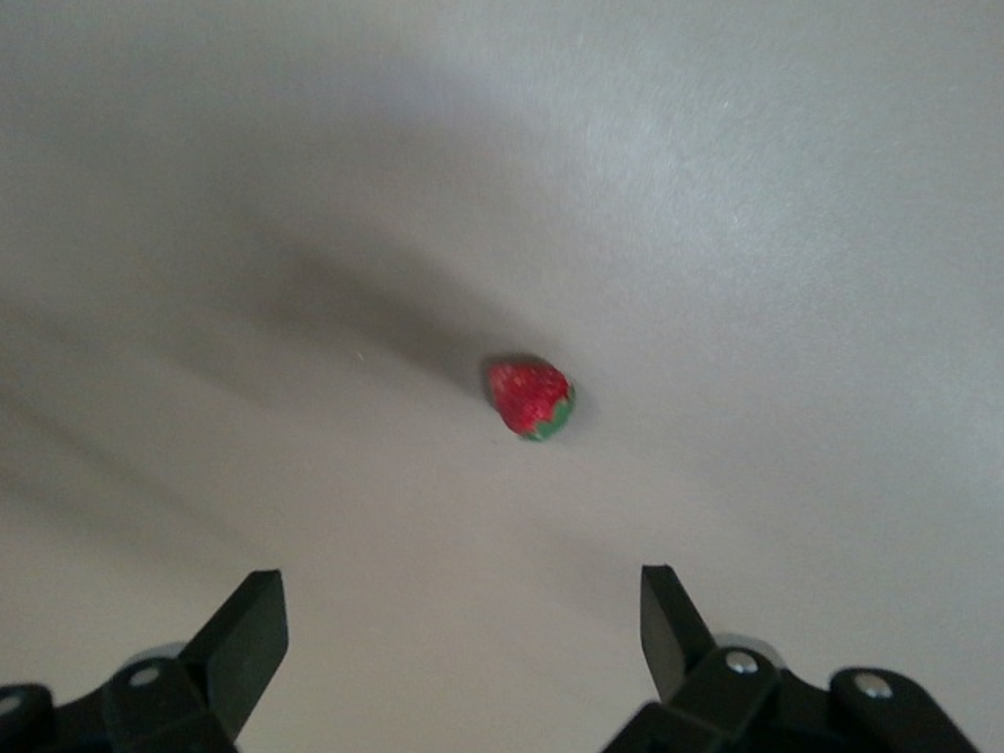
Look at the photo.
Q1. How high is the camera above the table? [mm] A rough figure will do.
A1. 241

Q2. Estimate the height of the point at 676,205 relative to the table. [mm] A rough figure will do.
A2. 0

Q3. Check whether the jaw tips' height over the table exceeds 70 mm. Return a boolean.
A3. True.

